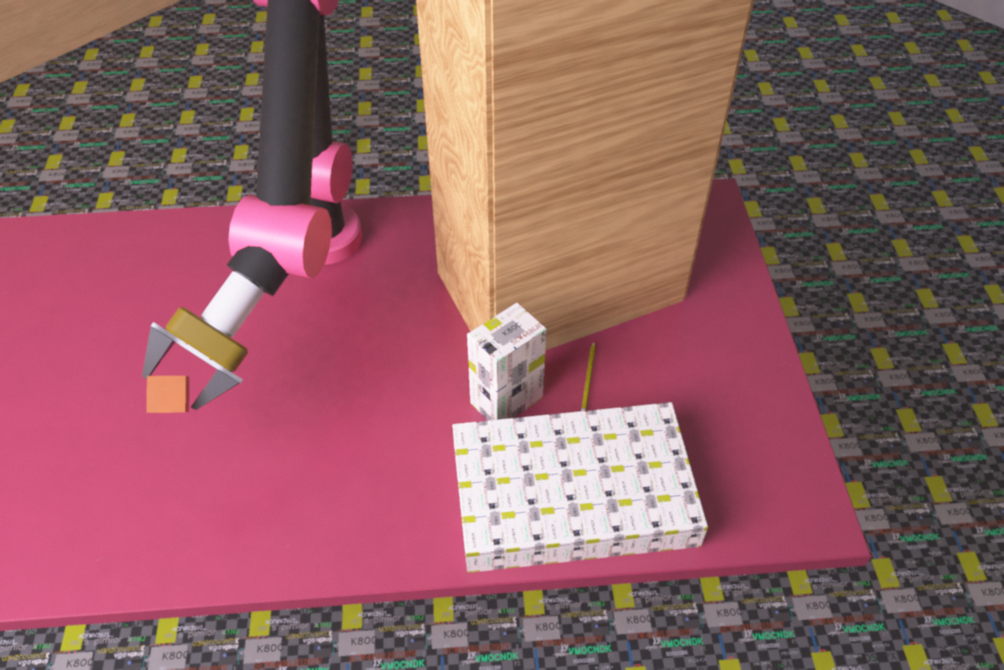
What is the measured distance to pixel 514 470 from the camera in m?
1.211

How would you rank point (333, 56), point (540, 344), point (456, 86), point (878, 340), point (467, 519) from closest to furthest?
point (456, 86)
point (467, 519)
point (540, 344)
point (878, 340)
point (333, 56)

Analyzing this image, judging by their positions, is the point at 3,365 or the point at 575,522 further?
the point at 3,365

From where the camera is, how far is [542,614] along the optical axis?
79.95 inches

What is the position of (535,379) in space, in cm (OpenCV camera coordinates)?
(4.7, 6.2, 129.8)

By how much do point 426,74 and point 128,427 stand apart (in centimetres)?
65.3

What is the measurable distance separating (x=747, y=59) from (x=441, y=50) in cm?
253.5

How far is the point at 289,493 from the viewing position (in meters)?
1.252

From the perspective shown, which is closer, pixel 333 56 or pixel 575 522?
pixel 575 522

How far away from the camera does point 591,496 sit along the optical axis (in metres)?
1.186

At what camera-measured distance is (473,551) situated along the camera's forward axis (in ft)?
3.731

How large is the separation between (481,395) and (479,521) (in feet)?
0.652

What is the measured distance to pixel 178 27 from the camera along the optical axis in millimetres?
3490

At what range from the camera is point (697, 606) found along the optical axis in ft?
6.699

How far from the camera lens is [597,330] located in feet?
4.690

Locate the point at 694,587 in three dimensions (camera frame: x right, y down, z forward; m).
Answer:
(0.433, 0.566, 2.071)

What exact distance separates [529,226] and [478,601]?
1.135m
